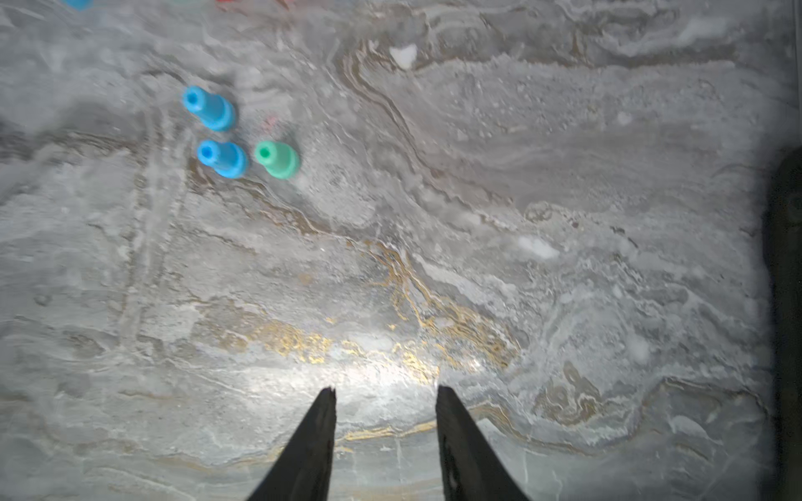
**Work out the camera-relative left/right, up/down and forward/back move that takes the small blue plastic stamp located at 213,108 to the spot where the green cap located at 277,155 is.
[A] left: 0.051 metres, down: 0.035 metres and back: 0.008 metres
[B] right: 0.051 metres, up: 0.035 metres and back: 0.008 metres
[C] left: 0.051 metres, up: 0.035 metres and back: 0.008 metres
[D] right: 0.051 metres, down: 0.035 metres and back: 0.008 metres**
[D]

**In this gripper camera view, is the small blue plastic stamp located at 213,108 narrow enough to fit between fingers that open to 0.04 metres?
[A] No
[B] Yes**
[B]

